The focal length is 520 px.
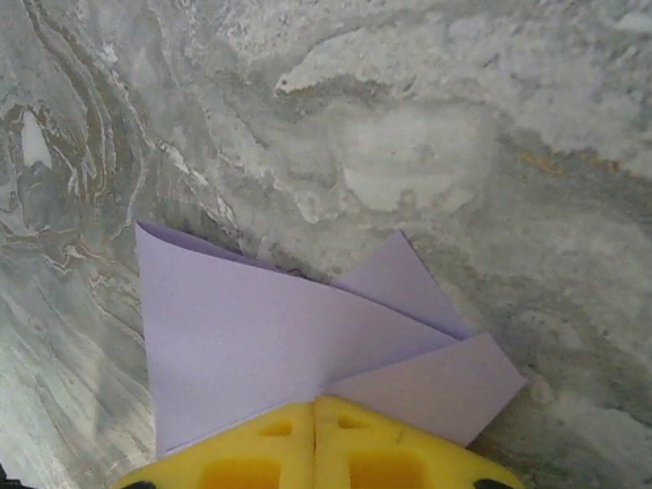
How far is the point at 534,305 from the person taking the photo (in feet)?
0.22

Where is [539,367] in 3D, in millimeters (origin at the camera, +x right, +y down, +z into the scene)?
(28, 16, 68)

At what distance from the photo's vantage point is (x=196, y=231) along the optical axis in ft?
0.36

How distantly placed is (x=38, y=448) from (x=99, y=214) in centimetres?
14.3

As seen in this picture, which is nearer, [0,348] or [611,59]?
[611,59]

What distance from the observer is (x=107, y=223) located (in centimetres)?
13.6

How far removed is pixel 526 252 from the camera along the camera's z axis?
0.07m

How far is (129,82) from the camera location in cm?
11.5

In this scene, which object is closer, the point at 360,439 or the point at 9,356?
the point at 360,439

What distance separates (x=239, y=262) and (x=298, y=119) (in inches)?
1.22

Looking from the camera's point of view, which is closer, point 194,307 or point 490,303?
point 490,303

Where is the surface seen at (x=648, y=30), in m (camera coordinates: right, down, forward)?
(0.033, -0.022, 0.052)

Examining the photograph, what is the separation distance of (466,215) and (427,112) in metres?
0.01

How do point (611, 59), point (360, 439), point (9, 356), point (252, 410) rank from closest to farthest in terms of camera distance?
point (611, 59), point (360, 439), point (252, 410), point (9, 356)

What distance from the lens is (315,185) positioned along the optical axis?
8.6 cm

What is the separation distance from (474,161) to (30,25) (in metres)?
0.14

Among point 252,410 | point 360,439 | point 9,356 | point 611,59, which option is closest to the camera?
point 611,59

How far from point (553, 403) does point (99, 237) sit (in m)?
0.12

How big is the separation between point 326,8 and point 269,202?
3.4cm

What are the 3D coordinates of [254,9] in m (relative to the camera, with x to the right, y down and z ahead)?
(-0.012, -0.040, 0.086)

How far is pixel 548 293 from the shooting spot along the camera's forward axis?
0.213 ft

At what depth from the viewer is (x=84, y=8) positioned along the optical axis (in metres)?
0.12

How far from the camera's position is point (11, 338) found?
214 millimetres
